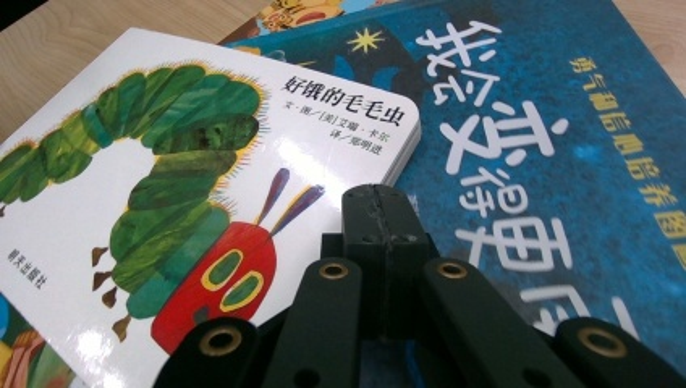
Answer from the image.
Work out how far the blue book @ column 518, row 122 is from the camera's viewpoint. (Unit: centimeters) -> 12.2
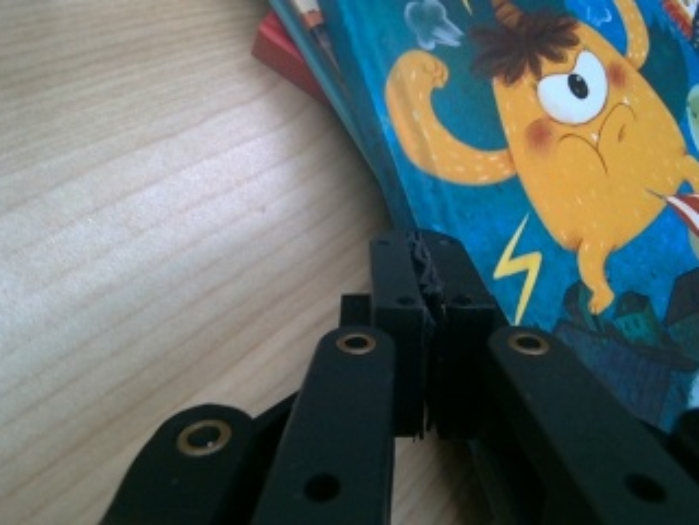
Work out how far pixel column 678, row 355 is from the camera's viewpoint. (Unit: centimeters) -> 13.0
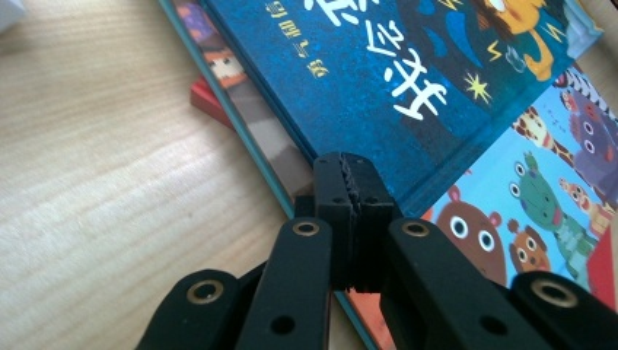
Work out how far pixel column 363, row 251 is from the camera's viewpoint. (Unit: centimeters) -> 8.1
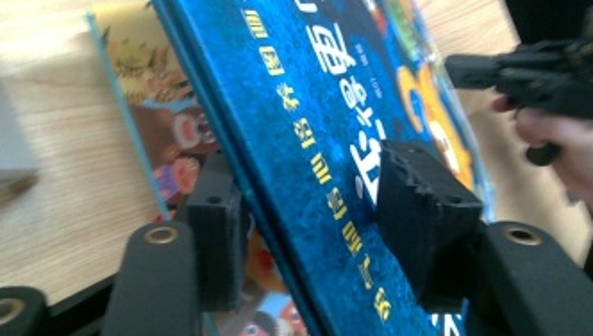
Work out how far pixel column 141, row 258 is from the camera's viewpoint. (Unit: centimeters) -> 6.4
